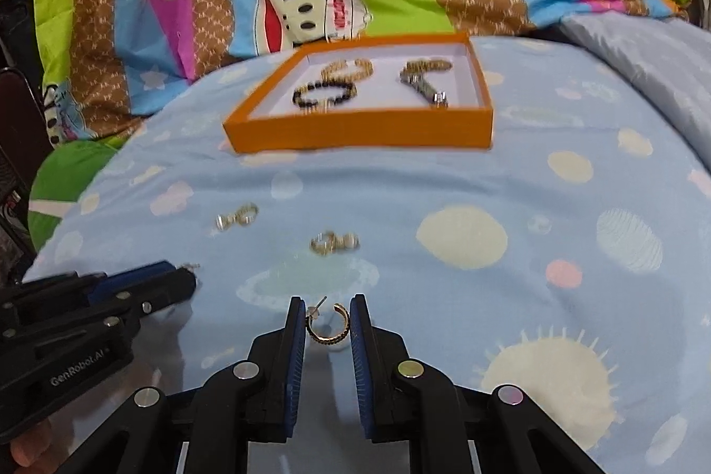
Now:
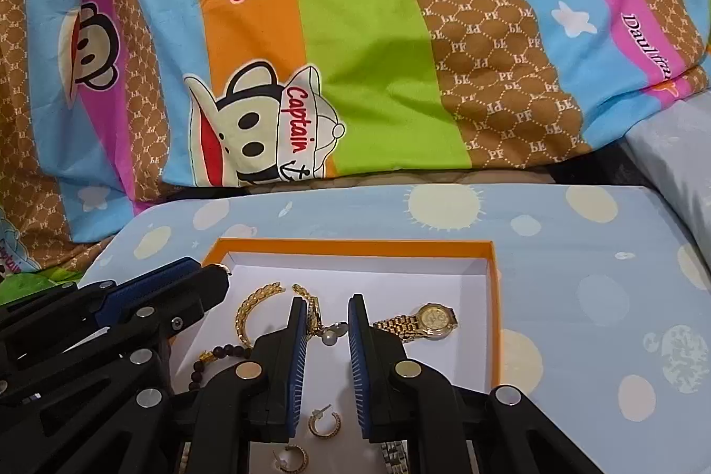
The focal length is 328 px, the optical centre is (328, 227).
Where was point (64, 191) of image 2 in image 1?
[128, 72]
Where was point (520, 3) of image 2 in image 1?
out of view
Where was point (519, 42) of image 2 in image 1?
out of view
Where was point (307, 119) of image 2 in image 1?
[346, 10]
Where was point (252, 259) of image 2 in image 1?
[325, 57]
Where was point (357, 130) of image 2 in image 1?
[380, 17]
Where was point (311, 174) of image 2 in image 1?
[350, 40]
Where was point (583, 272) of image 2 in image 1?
[524, 59]
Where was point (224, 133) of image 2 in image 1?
[287, 15]
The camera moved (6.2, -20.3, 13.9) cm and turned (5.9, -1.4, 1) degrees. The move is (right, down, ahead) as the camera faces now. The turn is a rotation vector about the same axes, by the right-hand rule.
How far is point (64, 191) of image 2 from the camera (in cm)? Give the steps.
In image 1: (128, 72)
Lens distortion: too large to triangulate
Estimated depth ≈ 45.0 cm
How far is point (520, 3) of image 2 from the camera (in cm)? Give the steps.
In image 1: out of view, so can't triangulate
Estimated depth ≈ 27.2 cm
